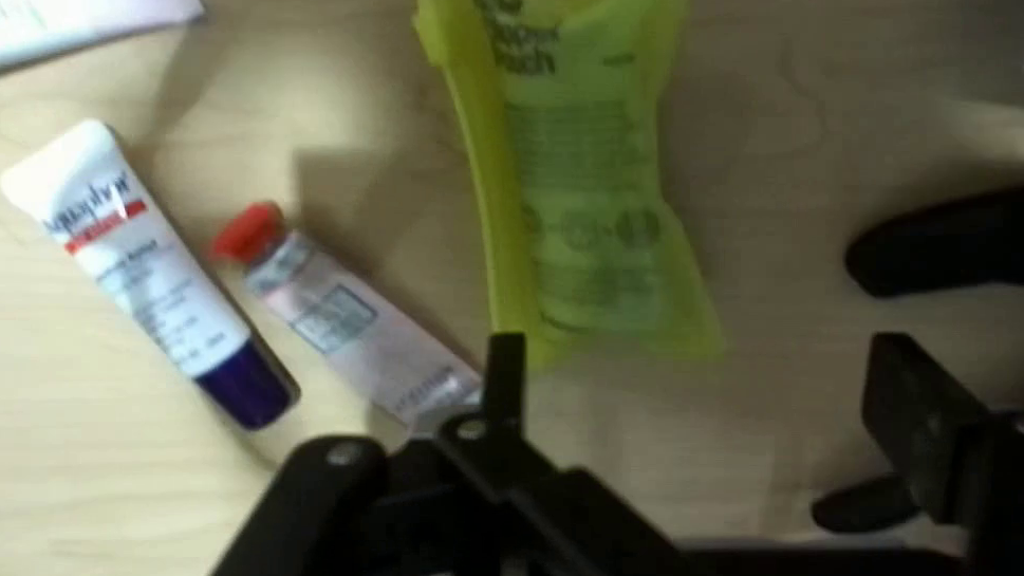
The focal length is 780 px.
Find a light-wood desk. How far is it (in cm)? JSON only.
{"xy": [5, 549], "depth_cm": 24.3}
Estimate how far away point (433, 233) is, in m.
0.20
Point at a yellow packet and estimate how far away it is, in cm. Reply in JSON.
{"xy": [584, 158], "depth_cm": 17.6}
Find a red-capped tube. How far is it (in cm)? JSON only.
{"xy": [358, 321], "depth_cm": 19.7}
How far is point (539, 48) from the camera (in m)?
0.16
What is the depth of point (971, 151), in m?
0.19
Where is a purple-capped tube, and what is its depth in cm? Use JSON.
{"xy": [159, 278], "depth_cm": 18.5}
